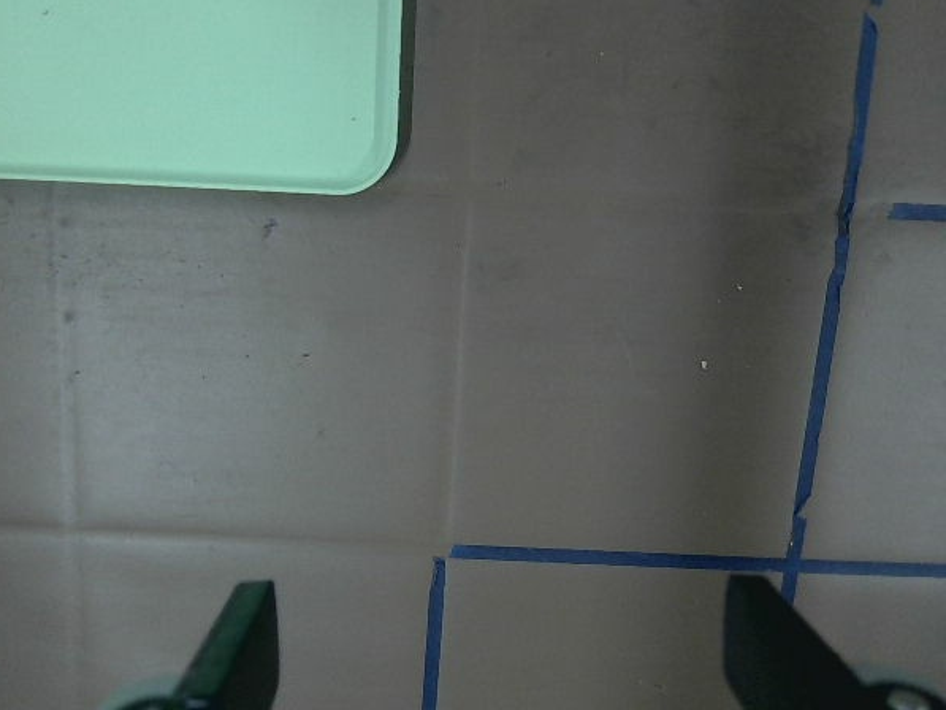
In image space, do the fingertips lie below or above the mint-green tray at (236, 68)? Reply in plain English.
In the image, the fingertips are below the mint-green tray at (236, 68).
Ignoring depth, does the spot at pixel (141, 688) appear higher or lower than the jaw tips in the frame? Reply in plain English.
The spot at pixel (141, 688) is lower in the frame.
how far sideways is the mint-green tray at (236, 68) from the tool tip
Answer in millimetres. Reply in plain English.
To line the gripper up with the mint-green tray at (236, 68), it needs to move 134 millimetres to the left.
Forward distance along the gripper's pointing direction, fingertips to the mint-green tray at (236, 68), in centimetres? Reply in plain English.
The approach-axis offset between the TCP and the mint-green tray at (236, 68) is 28.9 centimetres.
